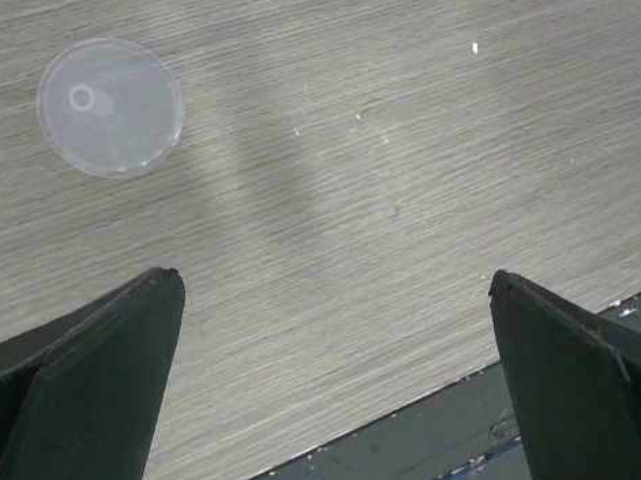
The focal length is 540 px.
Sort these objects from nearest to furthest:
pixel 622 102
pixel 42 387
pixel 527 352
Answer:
pixel 42 387 < pixel 527 352 < pixel 622 102

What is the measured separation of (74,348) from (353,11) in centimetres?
23.3

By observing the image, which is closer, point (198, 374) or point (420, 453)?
point (198, 374)

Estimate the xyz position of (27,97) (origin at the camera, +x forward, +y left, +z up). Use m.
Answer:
(0.241, 0.130, 0.064)

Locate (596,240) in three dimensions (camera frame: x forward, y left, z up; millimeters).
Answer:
(341, -181, -1)

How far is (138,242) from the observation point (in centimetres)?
26.5

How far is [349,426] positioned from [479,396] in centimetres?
8.7

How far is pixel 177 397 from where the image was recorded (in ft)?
0.94

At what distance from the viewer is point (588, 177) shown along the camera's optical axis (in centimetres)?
33.1

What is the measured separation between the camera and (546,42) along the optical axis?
0.30m

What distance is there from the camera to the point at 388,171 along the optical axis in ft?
0.96

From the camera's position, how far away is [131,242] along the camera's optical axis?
264 millimetres

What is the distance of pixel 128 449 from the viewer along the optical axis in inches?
4.59

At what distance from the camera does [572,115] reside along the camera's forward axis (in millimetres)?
319

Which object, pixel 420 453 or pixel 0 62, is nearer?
pixel 0 62

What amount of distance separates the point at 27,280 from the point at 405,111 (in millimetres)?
206

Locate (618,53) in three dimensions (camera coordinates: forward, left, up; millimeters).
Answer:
(320, -187, 117)

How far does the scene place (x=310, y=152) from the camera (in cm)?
28.0

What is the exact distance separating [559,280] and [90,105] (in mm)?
289

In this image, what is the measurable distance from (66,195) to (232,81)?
95mm

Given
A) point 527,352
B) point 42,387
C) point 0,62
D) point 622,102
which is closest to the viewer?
point 42,387

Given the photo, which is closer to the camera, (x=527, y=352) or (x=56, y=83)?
(x=527, y=352)

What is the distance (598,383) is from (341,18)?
0.763 ft
